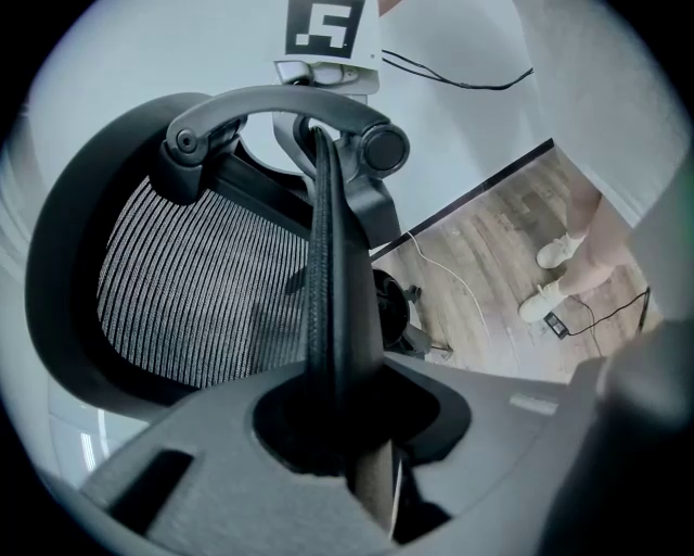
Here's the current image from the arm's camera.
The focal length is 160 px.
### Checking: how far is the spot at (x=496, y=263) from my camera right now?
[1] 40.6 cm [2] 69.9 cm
[2] 69.9 cm

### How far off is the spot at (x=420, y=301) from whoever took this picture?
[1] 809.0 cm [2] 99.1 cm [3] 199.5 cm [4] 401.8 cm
[2] 99.1 cm

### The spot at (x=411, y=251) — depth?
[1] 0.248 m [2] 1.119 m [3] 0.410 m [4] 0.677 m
[2] 1.119 m

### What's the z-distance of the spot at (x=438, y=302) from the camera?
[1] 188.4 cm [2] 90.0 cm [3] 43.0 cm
[2] 90.0 cm

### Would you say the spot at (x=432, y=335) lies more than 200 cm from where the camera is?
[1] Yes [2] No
[2] No

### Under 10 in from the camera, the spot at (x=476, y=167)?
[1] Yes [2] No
[2] No

